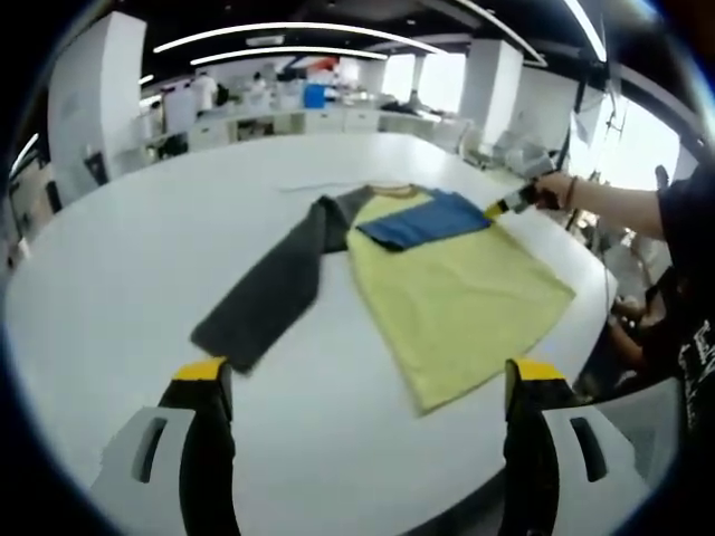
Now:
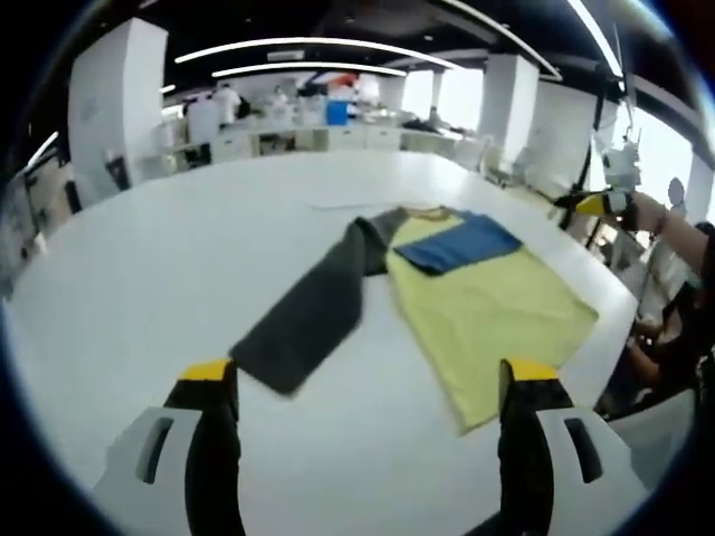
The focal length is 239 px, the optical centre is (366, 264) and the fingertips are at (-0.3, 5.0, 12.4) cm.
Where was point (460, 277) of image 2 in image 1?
[423, 254]
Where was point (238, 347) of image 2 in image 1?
[199, 329]
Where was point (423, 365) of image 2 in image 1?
[380, 343]
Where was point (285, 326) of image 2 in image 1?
[243, 305]
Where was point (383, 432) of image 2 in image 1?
[337, 411]
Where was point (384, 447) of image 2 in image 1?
[339, 426]
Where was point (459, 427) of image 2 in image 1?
[417, 408]
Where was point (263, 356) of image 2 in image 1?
[220, 335]
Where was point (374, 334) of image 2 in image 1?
[331, 311]
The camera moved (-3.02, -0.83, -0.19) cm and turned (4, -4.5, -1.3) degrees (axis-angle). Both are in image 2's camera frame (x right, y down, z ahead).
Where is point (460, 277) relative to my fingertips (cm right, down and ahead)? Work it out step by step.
In image 1: (423, 254)
Lens distortion: too large to triangulate
Depth ≈ 34.5 cm
Right of the camera ≈ 14.5 cm
Down from the camera ≈ 2.0 cm
Offset = (right, down, depth) - fingertips = (14.5, 2.0, 34.5) - (-0.3, 5.0, 12.4) = (14.8, -3.0, 22.1) cm
Between the fingers? no
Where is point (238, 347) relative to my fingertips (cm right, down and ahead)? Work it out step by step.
In image 1: (199, 329)
Lens distortion: too large to triangulate
Depth ≈ 22.3 cm
Right of the camera ≈ -14.1 cm
Down from the camera ≈ 9.2 cm
Offset = (right, down, depth) - fingertips = (-14.1, 9.2, 22.3) - (-0.3, 5.0, 12.4) = (-13.8, 4.2, 9.9) cm
Between the fingers? no
